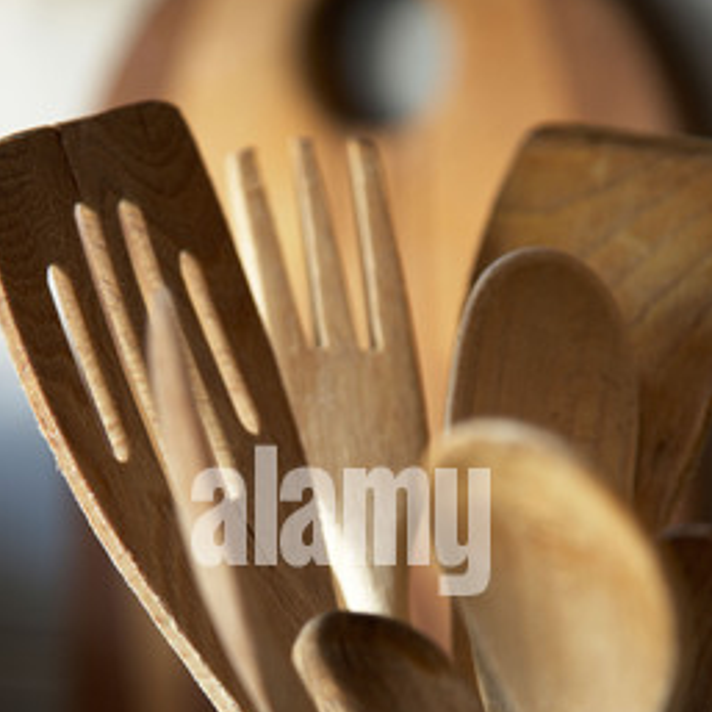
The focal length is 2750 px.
the wooden fork tine seen at [378, 250] measured width: 1 cm
the wooden fork tine seen at [378, 250] size along longest axis: 6 cm
the wooden spatula slot seen at [87, 361] estimated length: 5 cm
greater camera distance (the wooden fork tine seen at [378, 250], the wooden spatula slot seen at [87, 361]): the wooden fork tine
